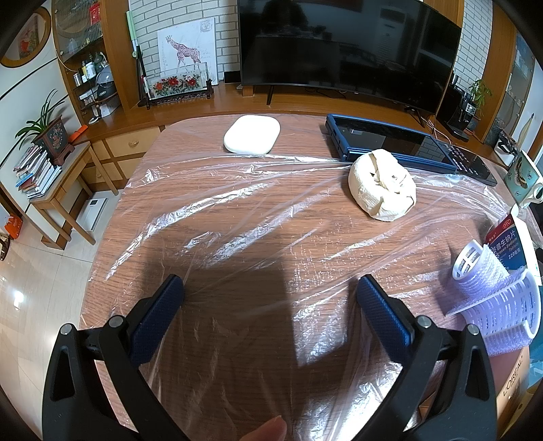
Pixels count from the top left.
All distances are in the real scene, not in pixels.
<question>How far apart, point to point, are pixel x=278, y=309 and pixel x=134, y=93? No need to be exact. Tell me briefly.</question>
<answer>I'd say 63 inches.</answer>
<question>For pixel x=134, y=93 and pixel x=185, y=171, which is farther from the camera? Tell me briefly.</question>
<answer>Pixel x=134, y=93 is deeper.</answer>
<question>Guess how far pixel x=278, y=309 is from the lens. No need to be exact. Tell me briefly.</question>
<answer>Pixel x=278, y=309 sits about 4 inches away.</answer>
<question>Tell me the distance between pixel x=289, y=126 and pixel x=121, y=158. No need to be exact. Tell me briefly.</question>
<answer>Roughly 53 inches.</answer>
<question>Judging from the image, how far is pixel x=331, y=341 from pixel x=172, y=195? No need to be exact. Tell me briefly.</question>
<answer>They're about 6 inches apart.</answer>
<question>Who's closer to the camera, pixel x=289, y=126 or pixel x=121, y=158? Tell me briefly.</question>
<answer>I'd say pixel x=289, y=126.</answer>
<question>which is nearer, pixel x=331, y=341 or pixel x=172, y=195
Tell me briefly.</question>
<answer>Pixel x=331, y=341 sits closer.</answer>
